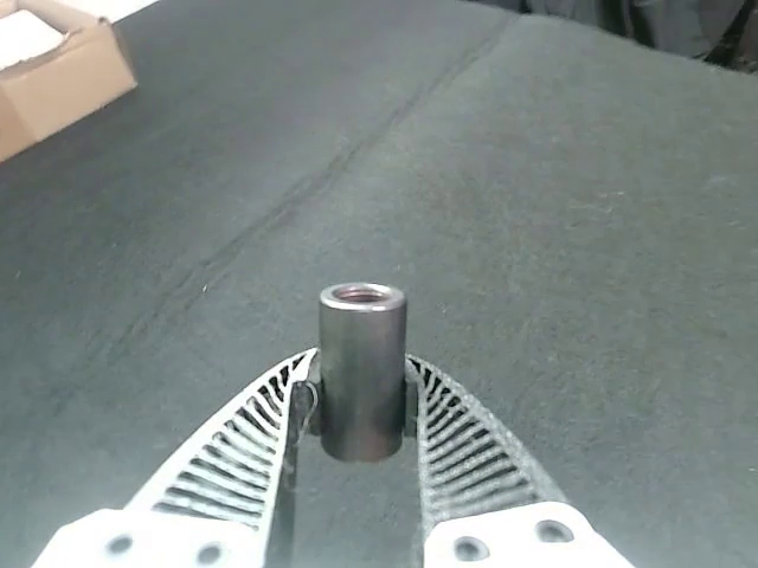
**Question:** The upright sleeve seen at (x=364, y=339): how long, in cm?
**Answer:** 4.0 cm

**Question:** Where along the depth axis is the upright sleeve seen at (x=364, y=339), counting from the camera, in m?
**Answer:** 0.115 m

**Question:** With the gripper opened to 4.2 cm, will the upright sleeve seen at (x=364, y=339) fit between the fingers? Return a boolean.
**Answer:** true

